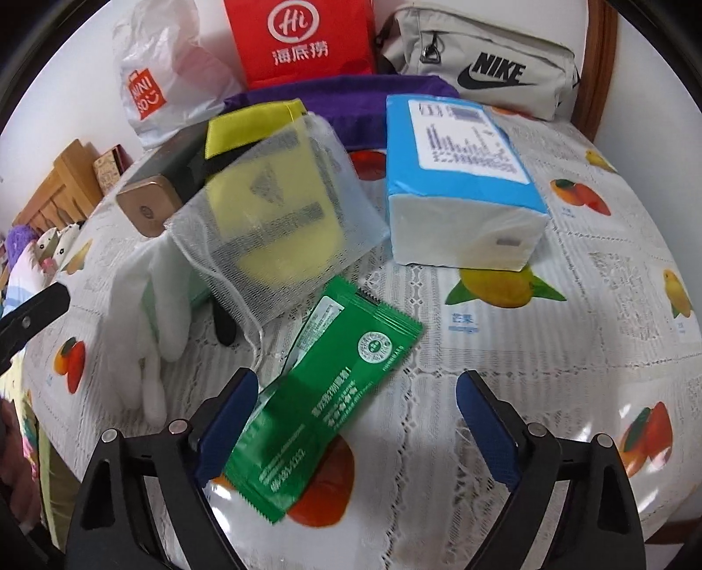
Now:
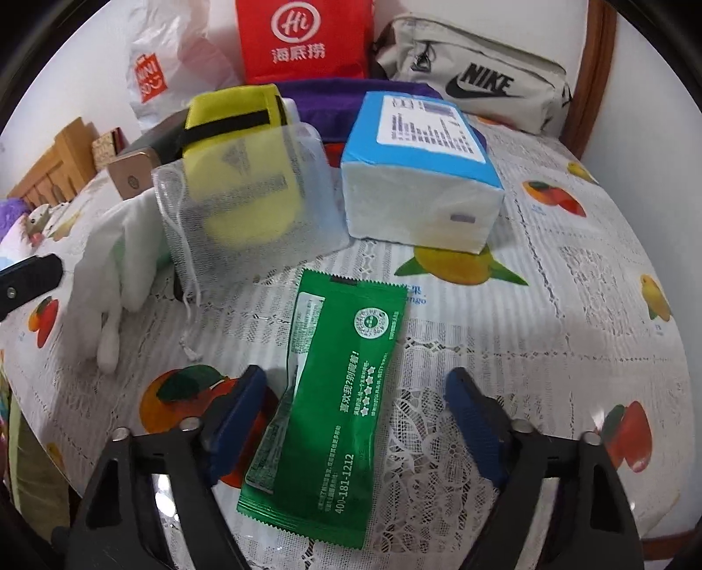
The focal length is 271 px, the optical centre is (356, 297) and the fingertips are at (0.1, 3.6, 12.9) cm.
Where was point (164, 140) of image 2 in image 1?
[174, 164]
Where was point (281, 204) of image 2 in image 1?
[320, 235]
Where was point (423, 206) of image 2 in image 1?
[470, 232]
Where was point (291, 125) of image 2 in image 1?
[322, 145]
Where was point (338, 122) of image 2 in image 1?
[358, 130]
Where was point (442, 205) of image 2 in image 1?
[489, 231]
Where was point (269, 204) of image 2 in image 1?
[307, 237]
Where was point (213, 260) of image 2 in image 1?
[252, 301]
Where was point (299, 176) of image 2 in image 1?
[335, 201]
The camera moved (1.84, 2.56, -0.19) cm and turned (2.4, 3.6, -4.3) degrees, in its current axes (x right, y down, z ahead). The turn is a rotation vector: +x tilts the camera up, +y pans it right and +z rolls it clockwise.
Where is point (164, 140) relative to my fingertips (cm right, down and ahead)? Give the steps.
Match in image 1: (174, 164)
Lens distortion: too large to triangulate
Estimated depth ~ 16.4 cm
Right of the camera ~ -17.2 cm
Down from the camera ~ -14.1 cm
Offset = (right, down, depth) - fingertips = (-17.2, -14.1, 16.4) - (0.1, 3.6, 12.9) = (-17.3, -17.7, 3.5) cm
If I closed now, would that point be between the fingertips? no
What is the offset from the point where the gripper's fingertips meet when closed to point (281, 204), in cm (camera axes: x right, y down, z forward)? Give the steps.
Match in image 1: (320, 235)
Lens distortion: too large to triangulate
Estimated depth ~ 15.3 cm
Right of the camera ~ -4.6 cm
Down from the camera ~ -5.7 cm
Offset = (right, down, depth) - fingertips = (-4.6, -5.7, 15.3) - (0.1, 3.6, 12.9) = (-4.7, -9.3, 2.4) cm
If I closed now, would that point be between the fingertips? no
